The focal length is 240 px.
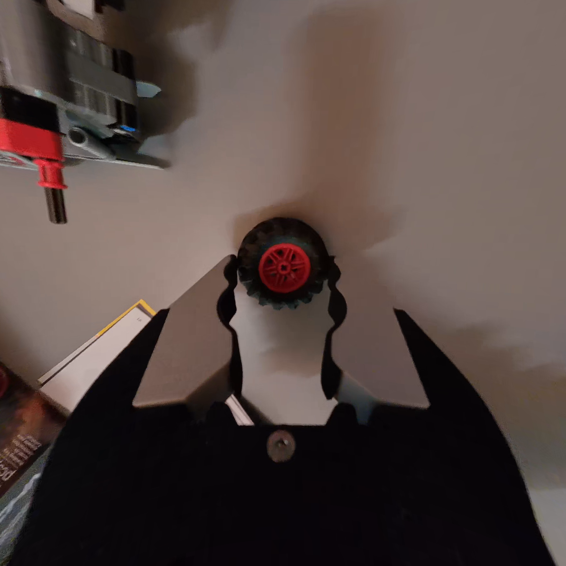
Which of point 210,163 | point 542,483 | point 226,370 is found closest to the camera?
point 226,370

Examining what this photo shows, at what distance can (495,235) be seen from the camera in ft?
0.521

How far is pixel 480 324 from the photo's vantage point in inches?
7.12

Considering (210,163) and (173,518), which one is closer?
(173,518)

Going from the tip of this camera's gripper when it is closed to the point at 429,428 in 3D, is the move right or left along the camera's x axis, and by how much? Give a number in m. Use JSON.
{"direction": "right", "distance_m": 0.035}

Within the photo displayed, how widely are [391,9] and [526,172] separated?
0.121 metres

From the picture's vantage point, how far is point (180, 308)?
93 mm

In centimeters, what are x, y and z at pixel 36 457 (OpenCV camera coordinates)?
(-19.0, 13.5, 18.3)

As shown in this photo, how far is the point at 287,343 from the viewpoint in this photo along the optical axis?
187mm

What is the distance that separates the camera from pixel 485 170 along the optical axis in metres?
0.146

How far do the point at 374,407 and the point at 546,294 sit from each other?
7.93 inches

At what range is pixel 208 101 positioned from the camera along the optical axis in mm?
135

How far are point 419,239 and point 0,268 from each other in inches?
11.44

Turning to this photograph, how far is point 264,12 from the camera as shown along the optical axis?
0.401 feet

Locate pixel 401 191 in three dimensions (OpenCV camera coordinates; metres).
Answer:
(0.075, -0.058, 0.150)

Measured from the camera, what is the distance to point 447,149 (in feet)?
0.467

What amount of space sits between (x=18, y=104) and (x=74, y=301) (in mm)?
147

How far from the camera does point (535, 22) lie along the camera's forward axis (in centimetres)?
12.3

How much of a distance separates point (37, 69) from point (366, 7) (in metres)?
0.148

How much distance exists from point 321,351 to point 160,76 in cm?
20.3

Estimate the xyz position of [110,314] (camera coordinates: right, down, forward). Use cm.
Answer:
(-13.0, 2.3, 17.9)

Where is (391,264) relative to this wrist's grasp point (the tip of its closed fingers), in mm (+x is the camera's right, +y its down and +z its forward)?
(75, 1, 13)

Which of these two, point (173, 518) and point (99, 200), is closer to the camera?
point (173, 518)

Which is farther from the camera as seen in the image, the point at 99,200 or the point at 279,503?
the point at 99,200

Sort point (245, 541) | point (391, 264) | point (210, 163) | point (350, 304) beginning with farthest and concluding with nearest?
point (391, 264) → point (210, 163) → point (350, 304) → point (245, 541)

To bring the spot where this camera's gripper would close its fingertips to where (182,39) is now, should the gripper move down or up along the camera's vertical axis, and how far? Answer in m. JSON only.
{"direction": "up", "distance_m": 0.114}

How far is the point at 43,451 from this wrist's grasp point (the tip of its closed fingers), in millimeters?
244
